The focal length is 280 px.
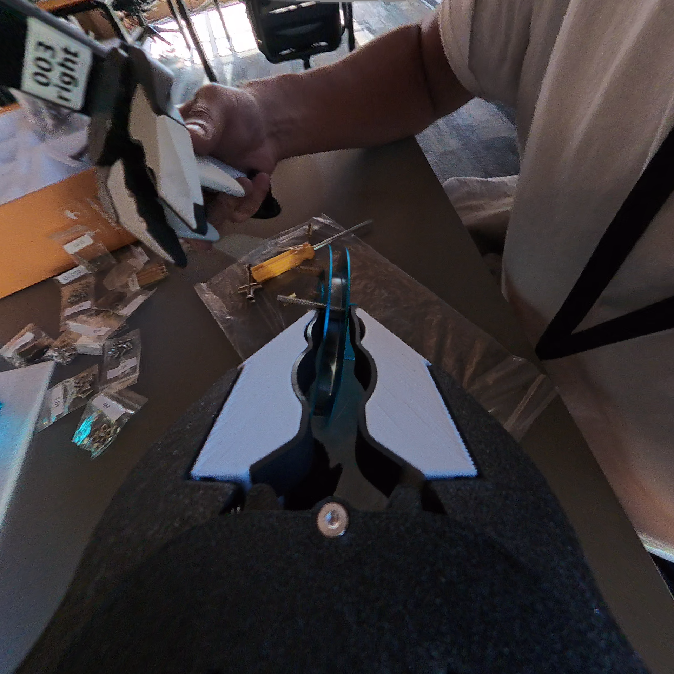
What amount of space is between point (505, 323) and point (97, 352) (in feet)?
1.256

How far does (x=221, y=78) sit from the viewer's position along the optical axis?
2.600 meters

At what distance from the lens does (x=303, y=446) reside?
71 mm

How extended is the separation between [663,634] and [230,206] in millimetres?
378

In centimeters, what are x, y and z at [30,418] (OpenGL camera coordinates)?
(-28.0, -7.4, -25.8)

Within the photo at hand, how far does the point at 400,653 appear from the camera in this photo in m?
0.038

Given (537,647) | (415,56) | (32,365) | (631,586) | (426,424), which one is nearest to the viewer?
(537,647)

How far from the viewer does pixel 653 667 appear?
0.141 metres

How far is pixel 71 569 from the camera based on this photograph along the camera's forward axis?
0.650ft

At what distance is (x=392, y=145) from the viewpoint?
393 millimetres

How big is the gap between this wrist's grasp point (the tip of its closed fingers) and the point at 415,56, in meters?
0.346

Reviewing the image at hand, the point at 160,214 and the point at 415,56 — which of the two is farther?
the point at 415,56

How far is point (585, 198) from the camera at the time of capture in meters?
0.186

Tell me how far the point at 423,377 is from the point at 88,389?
1.041 feet

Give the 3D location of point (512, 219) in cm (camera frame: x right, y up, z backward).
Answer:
(16.1, 10.8, -25.9)

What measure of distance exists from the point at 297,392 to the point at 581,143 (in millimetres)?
238

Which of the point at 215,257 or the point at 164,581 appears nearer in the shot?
the point at 164,581

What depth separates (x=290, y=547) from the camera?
4.8 cm

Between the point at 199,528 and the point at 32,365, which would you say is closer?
the point at 199,528

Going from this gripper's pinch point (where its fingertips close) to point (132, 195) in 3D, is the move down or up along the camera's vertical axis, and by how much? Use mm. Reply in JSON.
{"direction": "up", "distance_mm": 67}

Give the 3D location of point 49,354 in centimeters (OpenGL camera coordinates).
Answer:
(-29.6, -1.8, -29.2)

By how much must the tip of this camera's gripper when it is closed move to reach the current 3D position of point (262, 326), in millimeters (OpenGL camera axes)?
(-73, -4, -123)

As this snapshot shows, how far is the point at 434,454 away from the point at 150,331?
12.36 inches

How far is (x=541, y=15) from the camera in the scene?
20.9 centimetres

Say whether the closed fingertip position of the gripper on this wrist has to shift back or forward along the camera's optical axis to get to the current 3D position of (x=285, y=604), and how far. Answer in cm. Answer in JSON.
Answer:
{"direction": "back", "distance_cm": 11.1}

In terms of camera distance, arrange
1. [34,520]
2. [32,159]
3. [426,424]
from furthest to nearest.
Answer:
[32,159] > [34,520] > [426,424]

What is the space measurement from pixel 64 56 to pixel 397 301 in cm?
28.0
